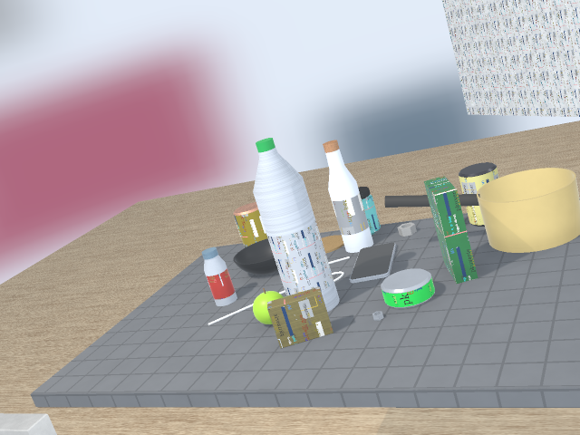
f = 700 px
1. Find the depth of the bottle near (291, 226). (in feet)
3.8
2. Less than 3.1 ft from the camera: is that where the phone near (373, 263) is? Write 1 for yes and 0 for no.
0
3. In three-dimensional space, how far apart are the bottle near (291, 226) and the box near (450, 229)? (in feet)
0.9
